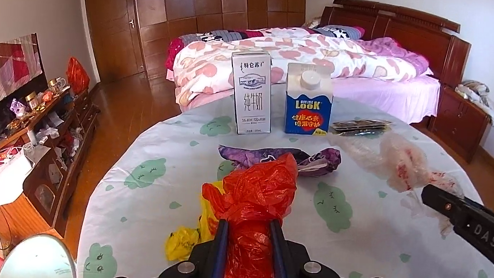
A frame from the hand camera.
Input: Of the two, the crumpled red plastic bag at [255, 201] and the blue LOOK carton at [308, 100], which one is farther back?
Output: The blue LOOK carton, it's more distant.
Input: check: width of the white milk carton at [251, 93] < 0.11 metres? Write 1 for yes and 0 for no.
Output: 1
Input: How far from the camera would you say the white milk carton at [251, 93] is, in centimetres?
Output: Roughly 31.4 centimetres.
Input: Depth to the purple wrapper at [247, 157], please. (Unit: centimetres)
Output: Roughly 25.3 centimetres from the viewpoint.
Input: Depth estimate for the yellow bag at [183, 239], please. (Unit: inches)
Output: Its depth is about 7.4 inches.
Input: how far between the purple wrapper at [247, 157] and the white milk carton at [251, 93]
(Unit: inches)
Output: It's about 4.6 inches.
